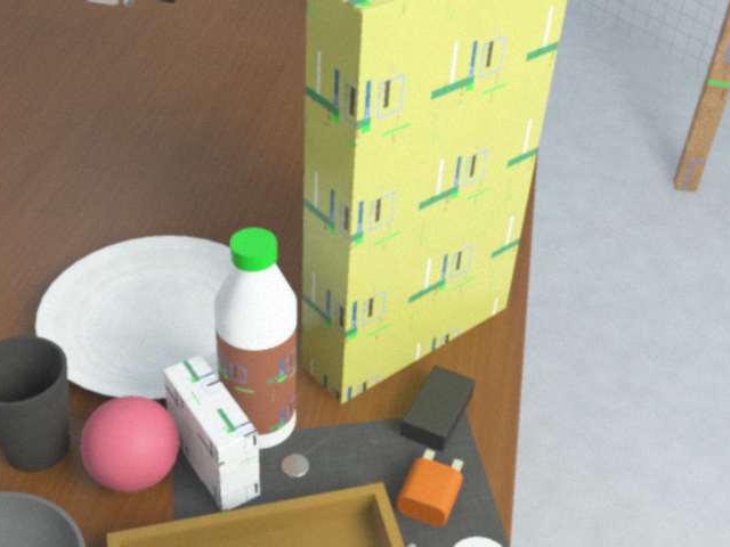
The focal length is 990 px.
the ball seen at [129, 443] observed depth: 66.2 centimeters.
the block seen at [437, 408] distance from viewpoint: 75.1 centimeters.
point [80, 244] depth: 90.7 centimeters.
